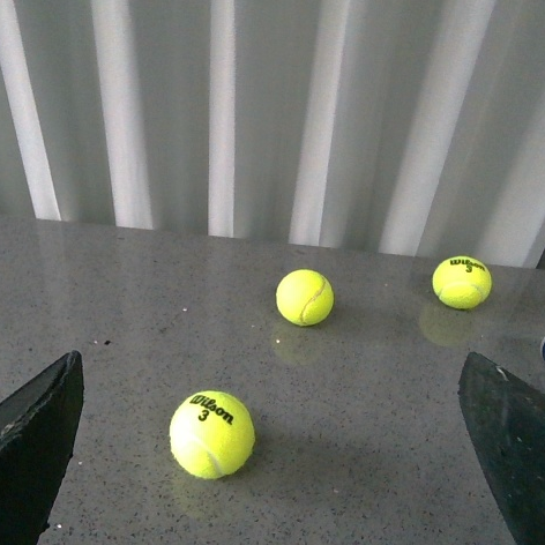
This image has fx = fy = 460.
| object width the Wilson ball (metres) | 0.068 |
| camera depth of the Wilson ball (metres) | 0.344 |
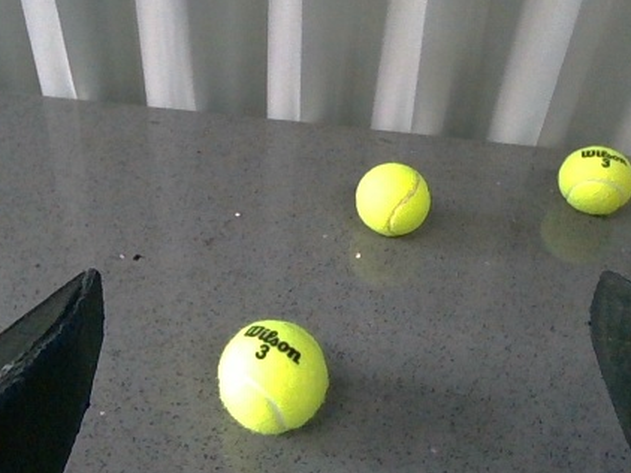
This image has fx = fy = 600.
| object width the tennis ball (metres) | 0.067 |
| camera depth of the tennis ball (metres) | 0.343 |
